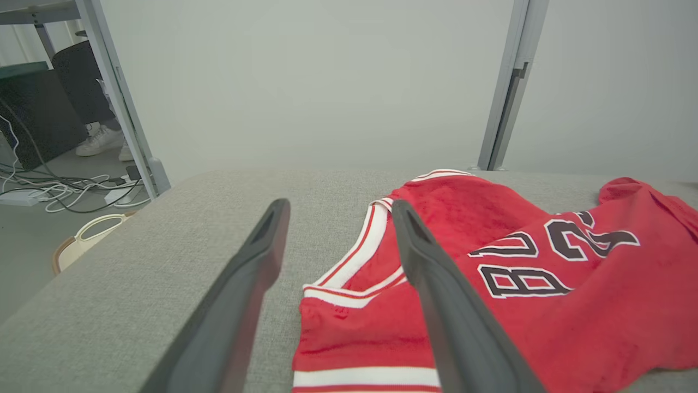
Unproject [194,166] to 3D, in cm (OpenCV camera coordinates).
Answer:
(-49.6, -7.1, 85.8)

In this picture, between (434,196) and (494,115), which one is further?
(494,115)

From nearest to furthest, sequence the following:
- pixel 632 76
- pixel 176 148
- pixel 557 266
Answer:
pixel 557 266
pixel 632 76
pixel 176 148

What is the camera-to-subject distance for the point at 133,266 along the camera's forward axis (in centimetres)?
26.8

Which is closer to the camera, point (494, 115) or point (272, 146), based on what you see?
point (494, 115)

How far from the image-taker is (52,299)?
0.24 m

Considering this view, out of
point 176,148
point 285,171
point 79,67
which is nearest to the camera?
point 285,171

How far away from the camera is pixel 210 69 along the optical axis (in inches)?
27.35

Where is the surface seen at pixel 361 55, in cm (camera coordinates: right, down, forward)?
(3.2, -31.8, 63.7)

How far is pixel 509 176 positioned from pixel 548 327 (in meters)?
0.29

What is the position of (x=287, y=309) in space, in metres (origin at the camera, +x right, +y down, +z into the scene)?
(-0.049, 0.098, 0.213)

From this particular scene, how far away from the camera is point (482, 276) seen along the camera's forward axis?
21.3 centimetres

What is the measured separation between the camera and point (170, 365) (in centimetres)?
5.1

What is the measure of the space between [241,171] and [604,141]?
0.88 meters

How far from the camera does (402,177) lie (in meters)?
0.42

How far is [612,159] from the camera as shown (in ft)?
2.24

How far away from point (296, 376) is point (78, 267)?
28.8cm

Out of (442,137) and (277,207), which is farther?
(442,137)

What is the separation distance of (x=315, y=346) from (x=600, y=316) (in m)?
0.21

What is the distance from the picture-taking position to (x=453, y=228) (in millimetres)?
283

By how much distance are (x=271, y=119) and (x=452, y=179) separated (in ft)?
1.90

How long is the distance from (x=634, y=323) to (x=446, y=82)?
22.92 inches

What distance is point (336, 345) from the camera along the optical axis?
174 millimetres
